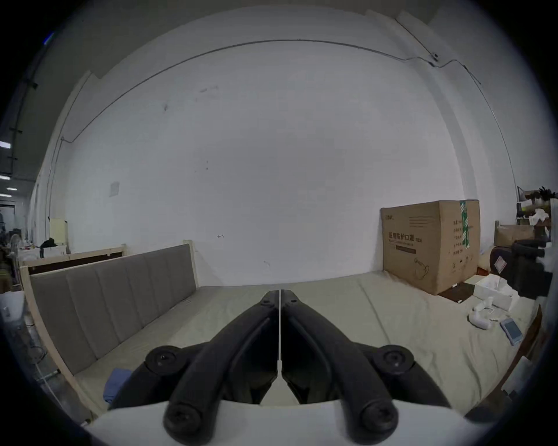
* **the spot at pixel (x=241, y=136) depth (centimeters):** 119.4
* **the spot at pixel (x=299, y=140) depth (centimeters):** 117.9
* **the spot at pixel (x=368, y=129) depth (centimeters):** 115.1
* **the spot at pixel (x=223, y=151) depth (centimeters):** 120.0
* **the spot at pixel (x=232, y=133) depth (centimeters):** 119.7
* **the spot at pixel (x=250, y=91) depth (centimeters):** 118.8
